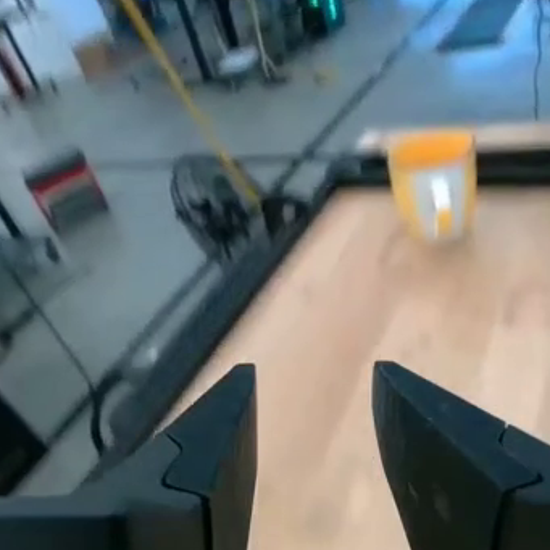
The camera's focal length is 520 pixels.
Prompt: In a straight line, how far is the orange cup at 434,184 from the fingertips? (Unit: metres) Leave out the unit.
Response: 0.445

